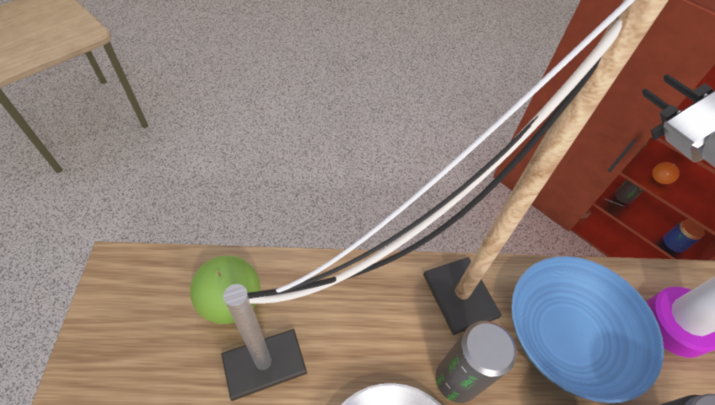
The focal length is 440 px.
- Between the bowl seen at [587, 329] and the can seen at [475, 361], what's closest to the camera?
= can
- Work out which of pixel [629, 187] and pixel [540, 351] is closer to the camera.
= pixel [540, 351]
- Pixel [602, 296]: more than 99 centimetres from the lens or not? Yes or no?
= No.
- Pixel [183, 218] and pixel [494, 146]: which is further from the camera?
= pixel [494, 146]
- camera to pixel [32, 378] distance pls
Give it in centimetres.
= 135.8
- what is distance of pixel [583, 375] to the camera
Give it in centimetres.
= 54.1
